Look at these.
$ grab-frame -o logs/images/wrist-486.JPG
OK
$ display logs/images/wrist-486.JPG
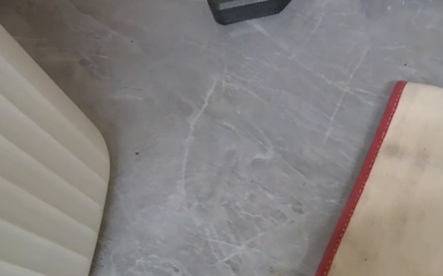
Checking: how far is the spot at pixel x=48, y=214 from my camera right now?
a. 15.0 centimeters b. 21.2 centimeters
b. 21.2 centimeters
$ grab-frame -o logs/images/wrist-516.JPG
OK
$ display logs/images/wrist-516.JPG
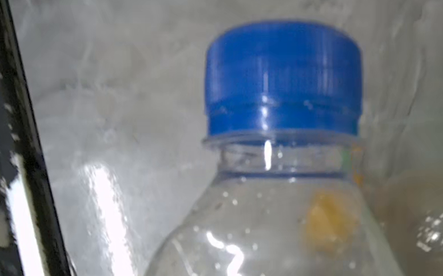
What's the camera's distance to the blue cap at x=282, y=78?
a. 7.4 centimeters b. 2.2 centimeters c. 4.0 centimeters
a. 7.4 centimeters
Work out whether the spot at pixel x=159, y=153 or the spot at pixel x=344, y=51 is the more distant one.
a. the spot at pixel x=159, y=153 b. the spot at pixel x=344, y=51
a. the spot at pixel x=159, y=153
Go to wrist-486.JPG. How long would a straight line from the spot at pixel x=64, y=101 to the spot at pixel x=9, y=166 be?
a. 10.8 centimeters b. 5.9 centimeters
b. 5.9 centimeters
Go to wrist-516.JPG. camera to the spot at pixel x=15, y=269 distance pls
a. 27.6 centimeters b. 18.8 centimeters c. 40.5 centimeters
b. 18.8 centimeters
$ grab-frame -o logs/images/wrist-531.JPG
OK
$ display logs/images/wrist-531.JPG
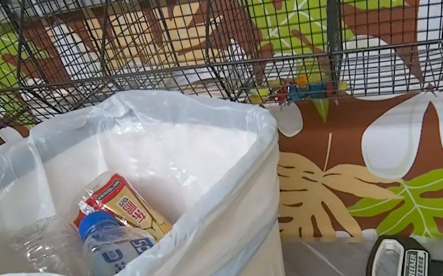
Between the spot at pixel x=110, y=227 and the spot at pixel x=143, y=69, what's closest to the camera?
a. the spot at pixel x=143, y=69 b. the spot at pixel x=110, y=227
b. the spot at pixel x=110, y=227
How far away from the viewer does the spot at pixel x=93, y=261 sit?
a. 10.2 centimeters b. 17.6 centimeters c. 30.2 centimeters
c. 30.2 centimeters
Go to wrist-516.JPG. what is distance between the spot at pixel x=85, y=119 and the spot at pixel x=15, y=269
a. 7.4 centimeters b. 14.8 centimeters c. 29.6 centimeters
a. 7.4 centimeters
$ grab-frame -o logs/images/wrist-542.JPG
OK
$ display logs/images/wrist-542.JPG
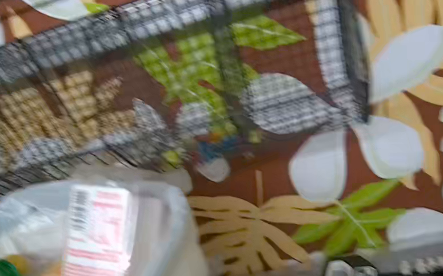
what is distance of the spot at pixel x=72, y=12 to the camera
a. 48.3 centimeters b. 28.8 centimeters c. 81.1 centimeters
a. 48.3 centimeters
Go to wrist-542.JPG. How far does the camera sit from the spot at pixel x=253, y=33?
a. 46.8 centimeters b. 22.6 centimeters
a. 46.8 centimeters
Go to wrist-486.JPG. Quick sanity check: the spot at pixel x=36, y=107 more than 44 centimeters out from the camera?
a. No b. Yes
a. No
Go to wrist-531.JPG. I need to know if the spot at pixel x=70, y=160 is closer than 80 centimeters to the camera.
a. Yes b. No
a. Yes
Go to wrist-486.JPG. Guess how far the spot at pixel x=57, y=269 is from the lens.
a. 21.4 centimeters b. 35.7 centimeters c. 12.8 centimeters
a. 21.4 centimeters
